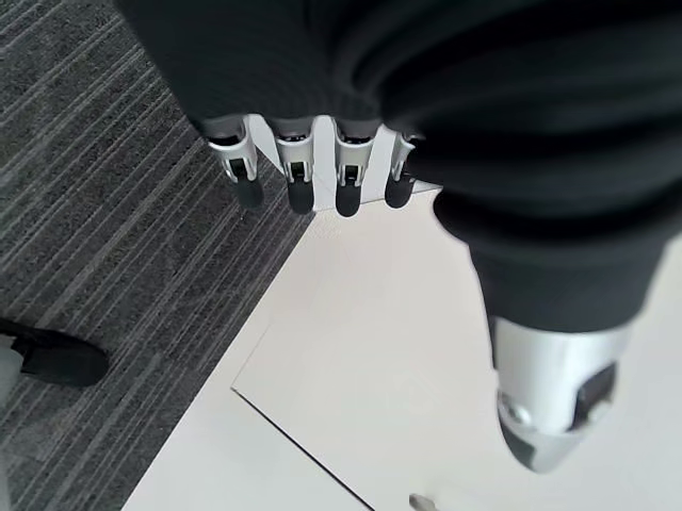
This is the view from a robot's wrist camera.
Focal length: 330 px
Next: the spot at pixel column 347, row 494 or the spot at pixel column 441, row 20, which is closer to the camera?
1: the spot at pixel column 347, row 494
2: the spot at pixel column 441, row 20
2: the spot at pixel column 441, row 20
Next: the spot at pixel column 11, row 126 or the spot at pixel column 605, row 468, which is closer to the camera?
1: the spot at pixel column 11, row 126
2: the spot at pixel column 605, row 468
2: the spot at pixel column 605, row 468
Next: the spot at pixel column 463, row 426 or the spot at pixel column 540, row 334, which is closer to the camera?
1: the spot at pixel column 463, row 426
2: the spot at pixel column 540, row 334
2: the spot at pixel column 540, row 334
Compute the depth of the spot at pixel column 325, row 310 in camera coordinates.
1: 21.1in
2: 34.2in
1: 21.1in
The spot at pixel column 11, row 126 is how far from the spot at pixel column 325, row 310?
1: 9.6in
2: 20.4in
2: 20.4in
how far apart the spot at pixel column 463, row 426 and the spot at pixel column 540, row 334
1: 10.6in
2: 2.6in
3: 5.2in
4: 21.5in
1: 10.6in
